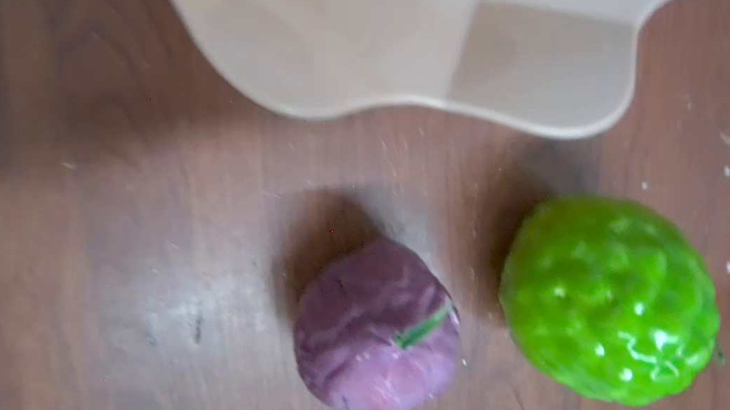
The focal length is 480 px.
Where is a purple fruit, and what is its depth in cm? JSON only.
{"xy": [375, 333], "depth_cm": 15.5}
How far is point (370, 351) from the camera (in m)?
0.153
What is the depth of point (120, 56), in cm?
16.3
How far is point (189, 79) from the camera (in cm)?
17.1
